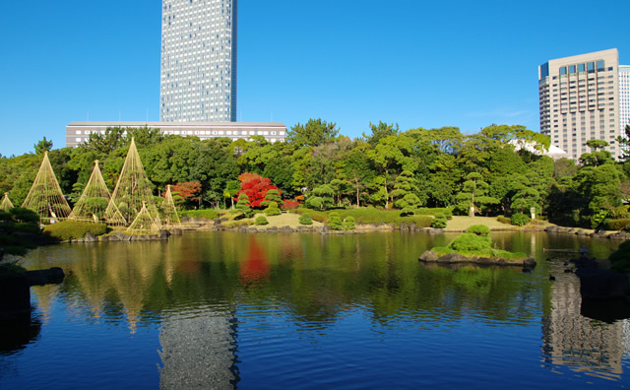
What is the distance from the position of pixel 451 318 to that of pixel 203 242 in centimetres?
2590

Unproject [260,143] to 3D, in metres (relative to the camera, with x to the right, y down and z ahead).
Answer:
(-8.50, -8.04, 69.31)

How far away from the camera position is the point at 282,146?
6825 cm

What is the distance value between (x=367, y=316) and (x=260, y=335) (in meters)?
3.76

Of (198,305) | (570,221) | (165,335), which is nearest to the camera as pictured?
(165,335)

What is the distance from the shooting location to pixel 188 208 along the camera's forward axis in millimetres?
59750

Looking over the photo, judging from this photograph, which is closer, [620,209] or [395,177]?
[620,209]

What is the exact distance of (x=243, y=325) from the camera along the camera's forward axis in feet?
44.3

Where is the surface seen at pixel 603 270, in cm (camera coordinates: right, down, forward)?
(1048, 273, 1616)

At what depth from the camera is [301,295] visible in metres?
17.2

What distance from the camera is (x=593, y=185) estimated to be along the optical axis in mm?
39750

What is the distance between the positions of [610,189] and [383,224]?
21.6 m

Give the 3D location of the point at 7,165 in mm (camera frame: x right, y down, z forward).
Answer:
(-41443, -3912, 60000)

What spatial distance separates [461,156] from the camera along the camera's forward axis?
5612 cm

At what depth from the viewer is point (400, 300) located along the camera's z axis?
16.3 m

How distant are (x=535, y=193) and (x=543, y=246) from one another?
16.5 meters

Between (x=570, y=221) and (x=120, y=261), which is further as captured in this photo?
(x=570, y=221)

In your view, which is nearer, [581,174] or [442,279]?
[442,279]

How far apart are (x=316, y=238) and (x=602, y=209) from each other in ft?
84.1

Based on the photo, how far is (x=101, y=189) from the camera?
44781mm

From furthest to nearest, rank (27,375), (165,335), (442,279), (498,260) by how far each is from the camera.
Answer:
(498,260) → (442,279) → (165,335) → (27,375)

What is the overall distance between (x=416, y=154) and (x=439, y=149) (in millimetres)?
3780

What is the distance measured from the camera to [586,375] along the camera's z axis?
9836mm
